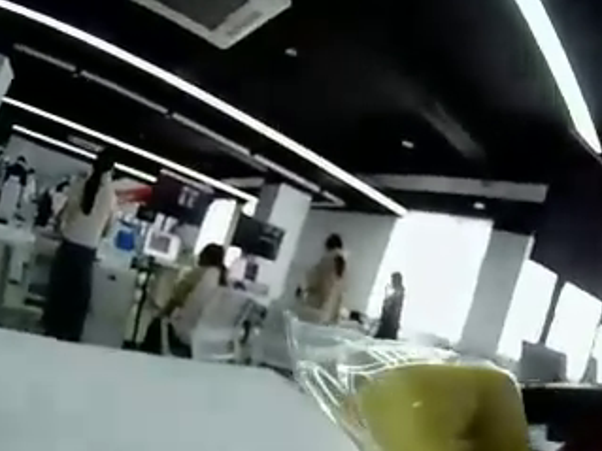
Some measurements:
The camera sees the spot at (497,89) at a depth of 8ft.
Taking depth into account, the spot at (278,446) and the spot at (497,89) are 9ft apart.
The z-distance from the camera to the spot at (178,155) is 21ft.
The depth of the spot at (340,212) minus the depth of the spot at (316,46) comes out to 10ft.
